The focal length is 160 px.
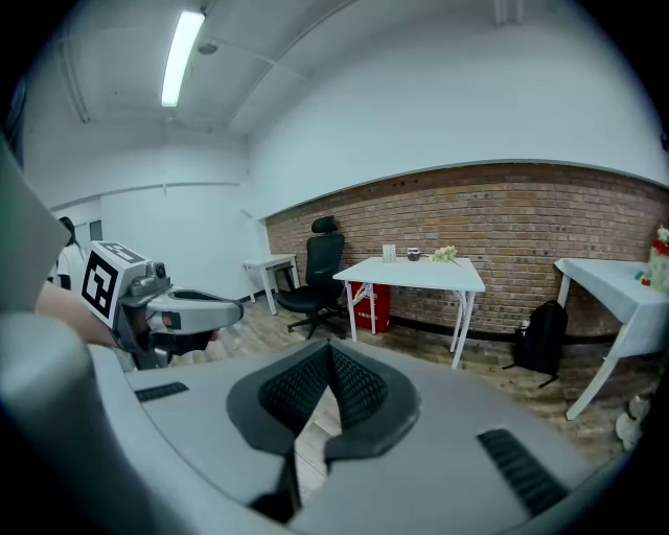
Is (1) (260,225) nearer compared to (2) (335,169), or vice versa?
(2) (335,169)

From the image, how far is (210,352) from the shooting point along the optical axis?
4.319ft

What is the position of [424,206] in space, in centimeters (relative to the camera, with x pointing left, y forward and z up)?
(-74.6, 115.0, 47.6)

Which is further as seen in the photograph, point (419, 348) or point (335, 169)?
point (335, 169)

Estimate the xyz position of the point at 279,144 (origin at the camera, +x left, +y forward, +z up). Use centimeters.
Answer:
(75.9, 184.0, 167.8)

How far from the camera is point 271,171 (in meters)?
2.07

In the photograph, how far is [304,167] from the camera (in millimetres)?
1671

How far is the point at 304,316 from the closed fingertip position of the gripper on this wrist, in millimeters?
2003

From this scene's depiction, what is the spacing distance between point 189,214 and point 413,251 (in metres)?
2.90

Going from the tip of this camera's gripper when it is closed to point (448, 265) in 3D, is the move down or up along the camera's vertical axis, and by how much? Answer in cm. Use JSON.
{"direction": "up", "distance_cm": 4.3}

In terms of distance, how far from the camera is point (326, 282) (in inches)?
58.91

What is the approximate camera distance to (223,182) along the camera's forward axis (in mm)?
2164

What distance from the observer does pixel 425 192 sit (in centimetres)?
111.7

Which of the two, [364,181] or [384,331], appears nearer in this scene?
[364,181]

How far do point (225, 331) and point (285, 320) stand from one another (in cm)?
81.6

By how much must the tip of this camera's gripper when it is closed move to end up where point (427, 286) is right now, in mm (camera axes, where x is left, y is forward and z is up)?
(-425, 541, -48)

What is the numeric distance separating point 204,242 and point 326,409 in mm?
2606

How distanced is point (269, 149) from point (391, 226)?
2156mm

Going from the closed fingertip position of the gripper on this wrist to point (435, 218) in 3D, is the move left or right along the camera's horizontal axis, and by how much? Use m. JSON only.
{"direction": "right", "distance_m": 0.825}

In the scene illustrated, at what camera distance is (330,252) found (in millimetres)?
1644

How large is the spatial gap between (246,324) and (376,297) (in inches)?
66.42

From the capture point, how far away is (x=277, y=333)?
64.45 inches

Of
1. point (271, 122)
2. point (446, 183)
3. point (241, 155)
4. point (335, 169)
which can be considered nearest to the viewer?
point (446, 183)

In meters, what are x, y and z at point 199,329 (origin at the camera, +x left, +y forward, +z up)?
(0.135, 0.124, -0.066)

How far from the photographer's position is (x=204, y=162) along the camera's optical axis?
6.151 ft

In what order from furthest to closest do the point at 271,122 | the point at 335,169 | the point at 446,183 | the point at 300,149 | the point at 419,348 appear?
the point at 271,122, the point at 300,149, the point at 335,169, the point at 419,348, the point at 446,183

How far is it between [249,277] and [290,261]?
860 millimetres
